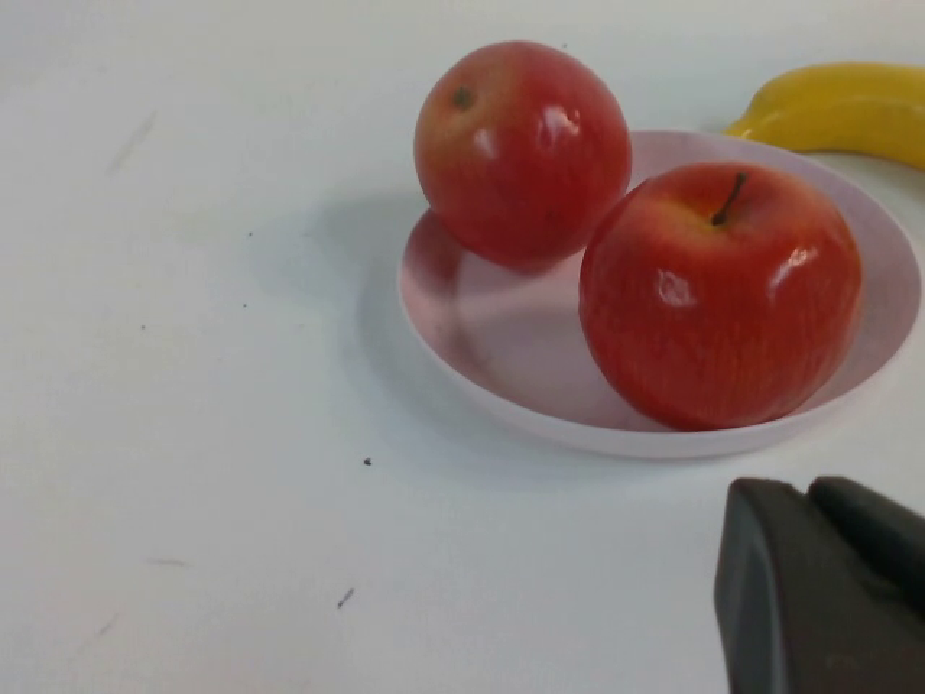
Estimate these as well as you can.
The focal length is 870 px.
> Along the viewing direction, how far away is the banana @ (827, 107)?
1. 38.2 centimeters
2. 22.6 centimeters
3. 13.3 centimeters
1
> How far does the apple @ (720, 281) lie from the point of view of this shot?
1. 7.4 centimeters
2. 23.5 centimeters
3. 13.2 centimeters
2
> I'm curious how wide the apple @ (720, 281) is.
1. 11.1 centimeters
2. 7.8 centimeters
2
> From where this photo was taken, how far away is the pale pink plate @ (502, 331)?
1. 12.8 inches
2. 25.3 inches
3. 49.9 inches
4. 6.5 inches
1
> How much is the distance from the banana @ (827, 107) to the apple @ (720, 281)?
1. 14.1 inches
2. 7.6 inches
2
